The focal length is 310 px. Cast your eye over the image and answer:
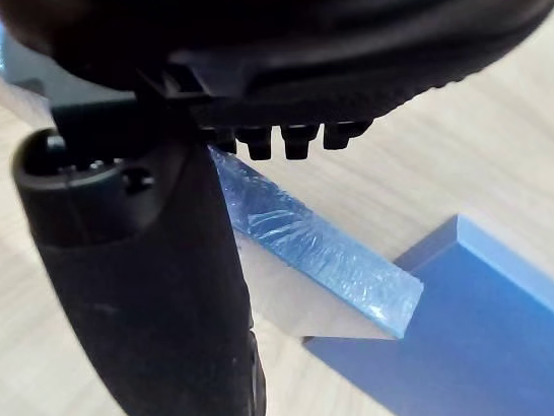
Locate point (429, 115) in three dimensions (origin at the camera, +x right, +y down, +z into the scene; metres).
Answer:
(0.103, -0.062, 0.211)

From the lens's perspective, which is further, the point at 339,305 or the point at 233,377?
the point at 339,305

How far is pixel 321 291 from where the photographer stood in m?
0.115

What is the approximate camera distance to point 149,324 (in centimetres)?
6.0

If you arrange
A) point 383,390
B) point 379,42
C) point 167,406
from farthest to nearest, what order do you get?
point 383,390
point 167,406
point 379,42

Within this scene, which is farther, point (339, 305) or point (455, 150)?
point (455, 150)

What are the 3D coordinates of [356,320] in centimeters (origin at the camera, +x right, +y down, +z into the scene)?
(3.1, 4.4, 12.1)

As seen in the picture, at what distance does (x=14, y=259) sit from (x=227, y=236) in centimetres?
32.5

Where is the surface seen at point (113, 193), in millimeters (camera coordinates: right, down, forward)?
(-26, -2, 47)

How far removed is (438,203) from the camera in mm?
239

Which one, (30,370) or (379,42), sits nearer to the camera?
(379,42)

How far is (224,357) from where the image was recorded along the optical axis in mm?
74

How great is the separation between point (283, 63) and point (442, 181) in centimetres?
21.9

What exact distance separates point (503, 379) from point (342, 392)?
0.549ft

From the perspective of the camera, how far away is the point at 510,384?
25.4 cm

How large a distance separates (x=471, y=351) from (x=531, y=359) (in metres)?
0.039

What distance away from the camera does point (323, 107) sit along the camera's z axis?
5.6 cm

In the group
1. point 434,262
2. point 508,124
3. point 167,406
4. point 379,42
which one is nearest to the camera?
point 379,42

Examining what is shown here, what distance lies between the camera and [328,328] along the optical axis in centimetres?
14.9

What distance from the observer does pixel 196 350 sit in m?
0.067

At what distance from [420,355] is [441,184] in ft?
0.527

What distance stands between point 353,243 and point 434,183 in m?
0.144

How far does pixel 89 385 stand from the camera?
0.255m
